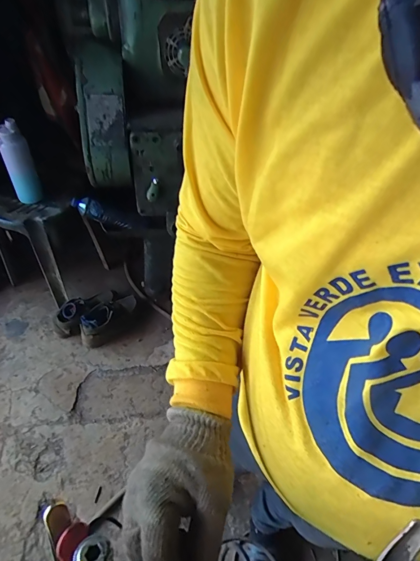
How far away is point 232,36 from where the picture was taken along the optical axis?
0.188 metres

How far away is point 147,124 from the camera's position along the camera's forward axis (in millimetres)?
958

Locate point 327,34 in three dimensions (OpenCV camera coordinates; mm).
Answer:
(56, -117, 163)

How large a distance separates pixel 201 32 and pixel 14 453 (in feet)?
4.144

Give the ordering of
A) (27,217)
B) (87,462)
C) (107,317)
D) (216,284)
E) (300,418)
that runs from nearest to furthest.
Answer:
(300,418), (216,284), (87,462), (27,217), (107,317)

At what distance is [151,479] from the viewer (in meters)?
0.278

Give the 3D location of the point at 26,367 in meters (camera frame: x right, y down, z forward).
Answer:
(-0.678, 0.319, 1.262)

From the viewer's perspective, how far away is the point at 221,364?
0.338 metres

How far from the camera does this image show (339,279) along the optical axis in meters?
0.207

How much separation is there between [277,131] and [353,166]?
50 millimetres

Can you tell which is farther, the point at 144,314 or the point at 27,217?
the point at 144,314

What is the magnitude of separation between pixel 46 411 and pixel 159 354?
434mm

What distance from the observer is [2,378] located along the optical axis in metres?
1.233

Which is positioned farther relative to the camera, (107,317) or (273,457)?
(107,317)

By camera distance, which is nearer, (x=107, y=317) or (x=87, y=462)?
(x=87, y=462)

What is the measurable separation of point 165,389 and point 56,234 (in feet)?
2.340

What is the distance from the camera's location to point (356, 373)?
0.222 meters

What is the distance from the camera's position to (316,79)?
173 mm

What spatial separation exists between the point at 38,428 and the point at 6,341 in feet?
1.259

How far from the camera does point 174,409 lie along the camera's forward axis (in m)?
0.335

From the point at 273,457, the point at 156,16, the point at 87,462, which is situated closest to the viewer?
the point at 273,457

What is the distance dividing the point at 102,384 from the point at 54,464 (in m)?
0.284

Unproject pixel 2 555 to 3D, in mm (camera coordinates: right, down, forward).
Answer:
(-552, 729, 908)
